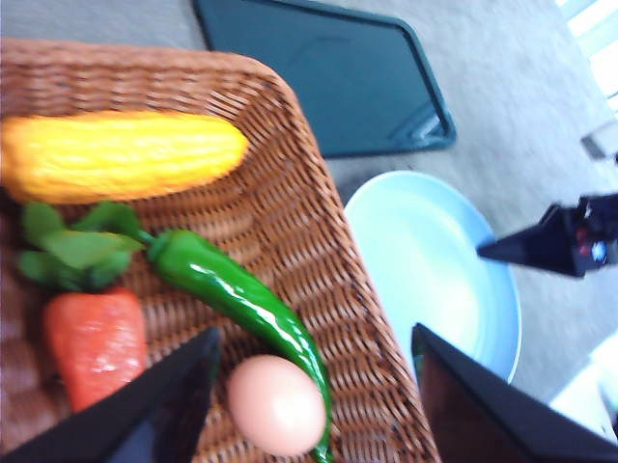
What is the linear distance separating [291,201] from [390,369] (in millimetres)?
122

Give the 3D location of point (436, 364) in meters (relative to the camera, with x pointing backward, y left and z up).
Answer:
(-0.104, -0.027, -0.032)

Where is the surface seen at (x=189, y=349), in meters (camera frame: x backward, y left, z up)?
(-0.110, 0.033, -0.030)

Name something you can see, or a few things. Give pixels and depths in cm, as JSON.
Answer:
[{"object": "basket", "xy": [319, 242], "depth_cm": 27.8}, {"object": "green pepper", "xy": [242, 300], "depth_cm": 24.3}, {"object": "egg", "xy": [277, 403], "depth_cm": 22.4}]

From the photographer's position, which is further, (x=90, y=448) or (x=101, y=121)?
(x=101, y=121)

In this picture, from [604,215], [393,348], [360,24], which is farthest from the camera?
[360,24]

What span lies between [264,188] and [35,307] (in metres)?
0.148

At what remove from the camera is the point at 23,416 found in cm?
16.3

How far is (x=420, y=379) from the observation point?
0.383ft

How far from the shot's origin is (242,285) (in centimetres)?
24.4

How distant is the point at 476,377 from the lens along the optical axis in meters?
0.094

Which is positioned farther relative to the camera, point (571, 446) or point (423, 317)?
point (423, 317)

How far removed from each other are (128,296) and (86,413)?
0.140 metres

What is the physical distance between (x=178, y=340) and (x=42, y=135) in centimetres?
12.4

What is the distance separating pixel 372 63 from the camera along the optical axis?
46.0 cm

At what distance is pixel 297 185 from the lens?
0.939ft

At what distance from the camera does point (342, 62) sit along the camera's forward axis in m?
0.431

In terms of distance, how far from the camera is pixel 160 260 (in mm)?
231
